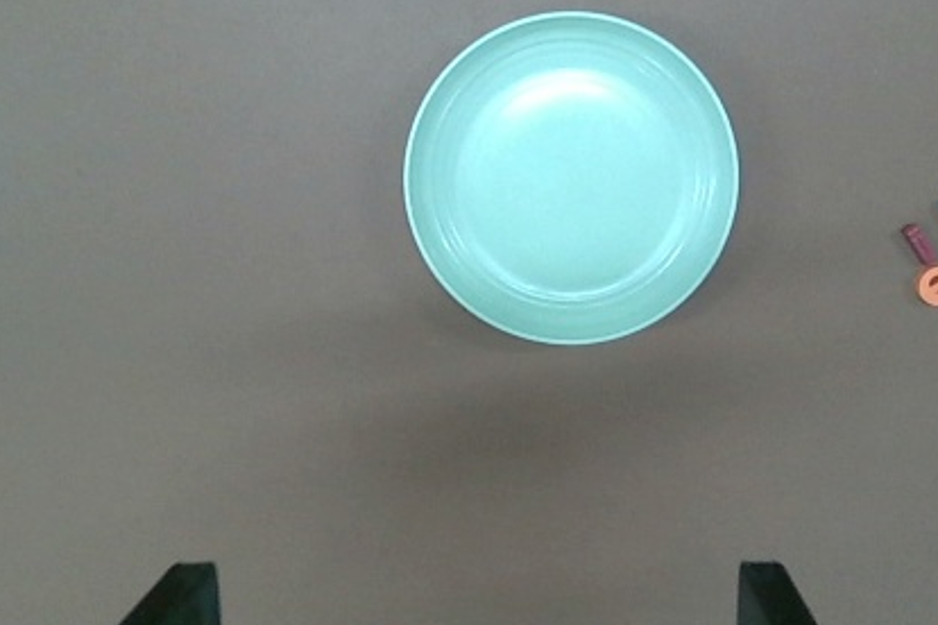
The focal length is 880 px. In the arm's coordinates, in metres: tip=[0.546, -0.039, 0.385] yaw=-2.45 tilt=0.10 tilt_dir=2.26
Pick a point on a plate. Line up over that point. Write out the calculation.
Plate: pixel (572, 148)
Where the gripper would land: (520, 232)
Gap right in the image: about 0.033 m
Gap up in the image: about 0.051 m
Image right, in the arm's axes = (cos(yaw), sin(yaw)) = (cos(-2.45), sin(-2.45)) = (-0.770, -0.638)
Image up, in the arm's axes = (-sin(yaw), cos(yaw)) = (0.638, -0.770)
Move = gap right * image right + gap up * image up = 0.033 * (-0.770, -0.638) + 0.051 * (0.638, -0.770) = (0.007, -0.060) m
Target = tip + move = (0.546, -0.039) + (0.007, -0.060) = (0.553, -0.099) m
Distance to move = sqrt(0.007^2 + (-0.060)^2) = 0.060 m
Lined up to begin with (within 0.02 m)? 0.060 >= 0.02, so no
